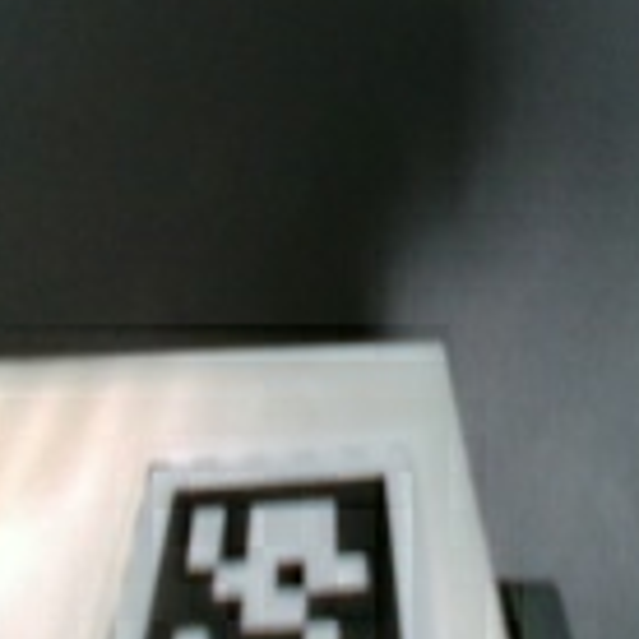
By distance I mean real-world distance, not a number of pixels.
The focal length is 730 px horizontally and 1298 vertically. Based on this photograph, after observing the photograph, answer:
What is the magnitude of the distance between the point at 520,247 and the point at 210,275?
0.043 m

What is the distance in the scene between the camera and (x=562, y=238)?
10.1 cm

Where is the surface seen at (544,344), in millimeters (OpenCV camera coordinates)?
(32, 2, 104)

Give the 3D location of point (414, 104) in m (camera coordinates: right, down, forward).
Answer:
(0.013, -0.016, 0.096)

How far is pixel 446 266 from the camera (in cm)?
10.1

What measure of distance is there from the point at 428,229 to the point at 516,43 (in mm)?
18

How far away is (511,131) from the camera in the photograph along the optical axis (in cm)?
9.7

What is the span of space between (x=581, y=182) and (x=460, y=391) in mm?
23

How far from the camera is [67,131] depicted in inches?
3.80

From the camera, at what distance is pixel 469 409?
0.106 meters

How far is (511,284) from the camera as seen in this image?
0.335ft

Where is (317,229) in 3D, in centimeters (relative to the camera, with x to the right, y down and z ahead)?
(0.0, -0.7, 10.0)

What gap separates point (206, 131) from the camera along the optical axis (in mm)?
97

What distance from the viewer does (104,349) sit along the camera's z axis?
10.3 centimetres

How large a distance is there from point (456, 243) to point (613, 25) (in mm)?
26

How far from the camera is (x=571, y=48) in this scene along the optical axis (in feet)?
0.312

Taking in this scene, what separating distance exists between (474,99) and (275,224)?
0.093 feet
